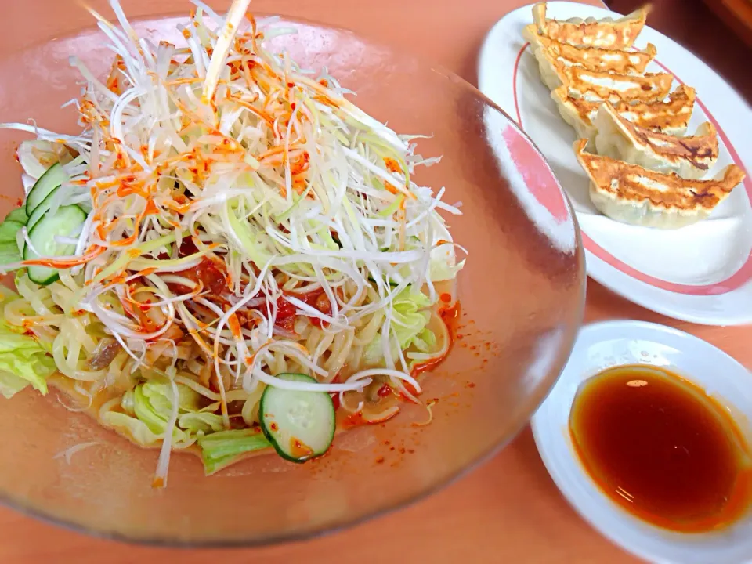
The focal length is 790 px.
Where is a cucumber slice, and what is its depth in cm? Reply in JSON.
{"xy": [297, 420], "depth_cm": 29.8}
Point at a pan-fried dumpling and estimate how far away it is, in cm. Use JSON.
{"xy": [652, 191], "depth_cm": 44.2}
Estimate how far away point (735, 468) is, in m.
0.333
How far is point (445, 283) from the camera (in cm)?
36.2
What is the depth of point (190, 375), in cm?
32.2
